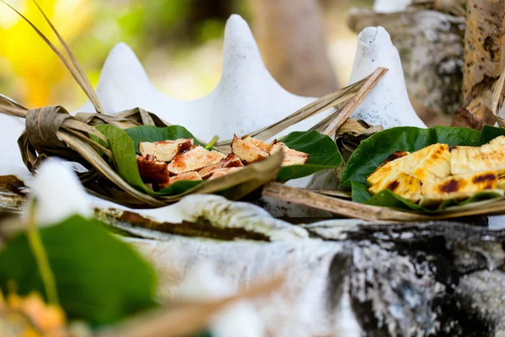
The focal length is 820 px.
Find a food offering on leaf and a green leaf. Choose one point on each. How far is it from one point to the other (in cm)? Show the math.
Food offering on leaf: pixel (204, 159), depth ≈ 86.8 cm
Green leaf: pixel (401, 143), depth ≈ 87.5 cm
Difference in the image plane ≈ 21.1 cm
Depth difference = 87.5 - 86.8 = 0.7 cm
Straight-line distance = √(difference in the image plane² + depth difference²) = √(21.1² + 0.7²) = 21.1 cm
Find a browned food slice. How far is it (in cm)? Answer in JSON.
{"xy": [459, 186], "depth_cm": 73.5}
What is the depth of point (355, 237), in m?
0.669
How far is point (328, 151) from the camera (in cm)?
85.0
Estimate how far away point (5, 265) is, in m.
0.557
